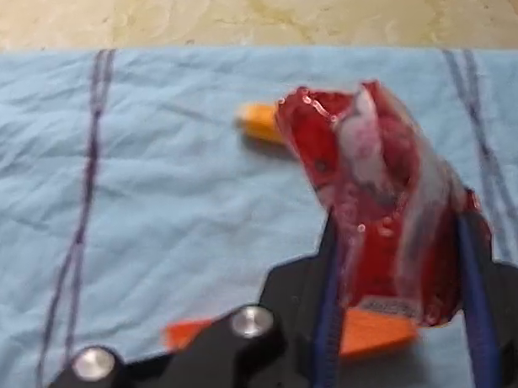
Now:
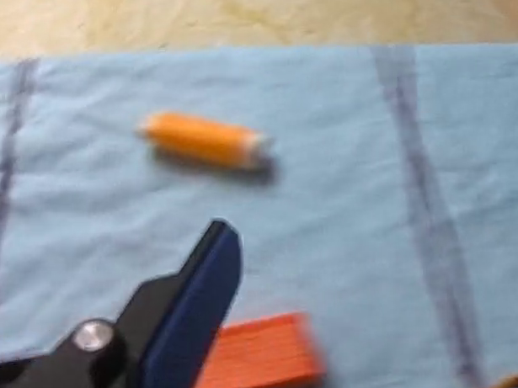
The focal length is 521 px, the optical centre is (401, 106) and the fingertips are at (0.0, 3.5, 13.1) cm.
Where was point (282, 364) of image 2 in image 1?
[384, 329]
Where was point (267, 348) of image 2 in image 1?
[371, 315]
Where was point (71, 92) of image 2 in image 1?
[155, 82]
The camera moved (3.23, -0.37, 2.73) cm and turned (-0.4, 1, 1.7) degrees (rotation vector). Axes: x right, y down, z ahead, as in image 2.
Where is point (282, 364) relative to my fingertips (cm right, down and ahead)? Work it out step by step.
In image 1: (384, 329)
Lens distortion: too large to triangulate
Estimated depth ≈ 15.0 cm
Right of the camera ≈ -3.9 cm
Down from the camera ≈ 8.4 cm
From the fingertips = (right, down, depth) - fingertips = (-3.9, 8.4, 15.0) - (0.0, 3.5, 13.1) = (-3.9, 4.9, 1.9) cm
Between the fingers? no
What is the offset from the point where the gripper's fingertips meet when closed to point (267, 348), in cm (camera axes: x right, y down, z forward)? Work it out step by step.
In image 1: (371, 315)
Lens distortion: too large to triangulate
Estimated depth ≈ 15.2 cm
Right of the camera ≈ -4.4 cm
Down from the camera ≈ 7.9 cm
From the fingertips = (right, down, depth) - fingertips = (-4.4, 7.9, 15.2) - (0.0, 3.5, 13.1) = (-4.4, 4.4, 2.1) cm
Between the fingers? no
